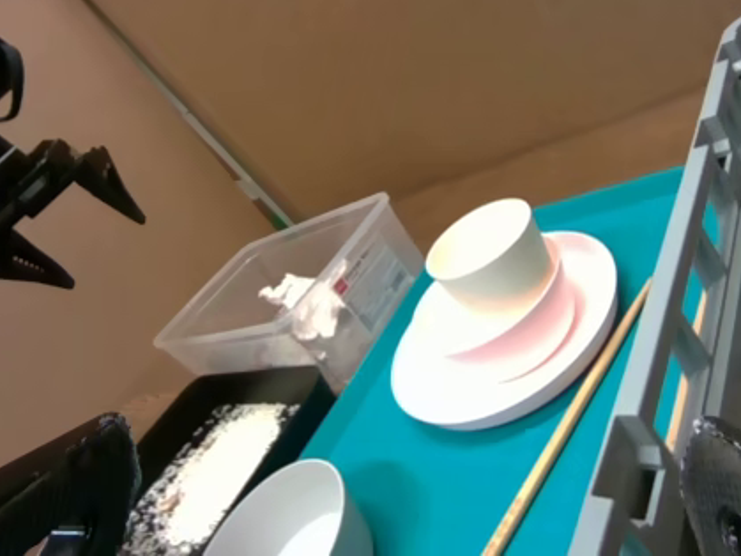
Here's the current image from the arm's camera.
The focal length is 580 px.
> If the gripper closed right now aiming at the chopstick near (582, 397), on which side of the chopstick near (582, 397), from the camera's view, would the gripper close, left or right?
left
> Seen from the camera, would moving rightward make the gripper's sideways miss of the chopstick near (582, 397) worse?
no
